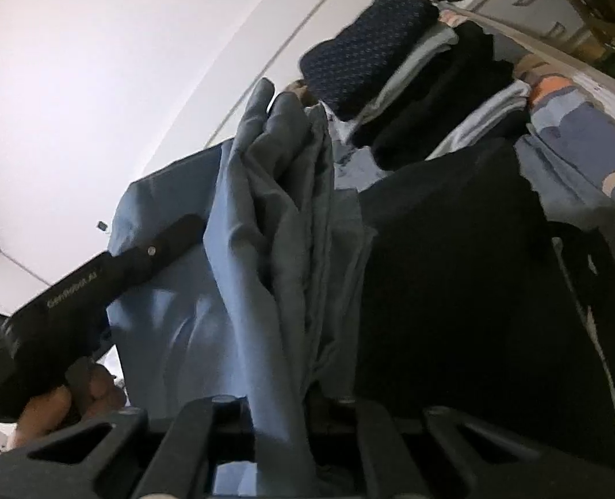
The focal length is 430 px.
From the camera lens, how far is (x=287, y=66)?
65.09 inches

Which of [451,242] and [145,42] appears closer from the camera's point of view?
[451,242]

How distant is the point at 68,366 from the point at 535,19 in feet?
4.757

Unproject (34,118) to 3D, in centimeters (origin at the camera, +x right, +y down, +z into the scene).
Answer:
(-141.1, -71.5, 183.9)

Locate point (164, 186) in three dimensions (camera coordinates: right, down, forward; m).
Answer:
(-0.108, -0.049, 0.311)

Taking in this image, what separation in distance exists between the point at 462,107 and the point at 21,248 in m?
2.822

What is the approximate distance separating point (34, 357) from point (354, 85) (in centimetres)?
51.5

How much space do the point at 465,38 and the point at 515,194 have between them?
0.408 metres

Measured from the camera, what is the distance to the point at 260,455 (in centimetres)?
8.2

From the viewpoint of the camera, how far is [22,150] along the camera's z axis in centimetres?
195.4

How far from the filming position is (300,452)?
0.083m

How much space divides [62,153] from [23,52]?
2.010 ft

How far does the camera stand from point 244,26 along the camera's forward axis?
5.175 feet

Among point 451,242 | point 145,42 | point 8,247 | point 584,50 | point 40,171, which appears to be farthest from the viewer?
point 8,247

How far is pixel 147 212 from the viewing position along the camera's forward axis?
0.304 m

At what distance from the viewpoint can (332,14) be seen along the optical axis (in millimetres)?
1498

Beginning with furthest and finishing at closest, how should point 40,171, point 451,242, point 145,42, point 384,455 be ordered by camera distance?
point 40,171 → point 145,42 → point 451,242 → point 384,455

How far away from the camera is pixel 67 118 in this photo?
1.855 meters

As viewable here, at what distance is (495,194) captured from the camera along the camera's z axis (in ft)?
0.727

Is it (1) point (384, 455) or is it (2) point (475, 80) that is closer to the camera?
(1) point (384, 455)

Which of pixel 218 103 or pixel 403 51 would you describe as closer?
pixel 403 51

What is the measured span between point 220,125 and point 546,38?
4.542 ft

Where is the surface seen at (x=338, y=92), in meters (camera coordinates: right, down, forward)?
(0.046, -0.225, 0.585)
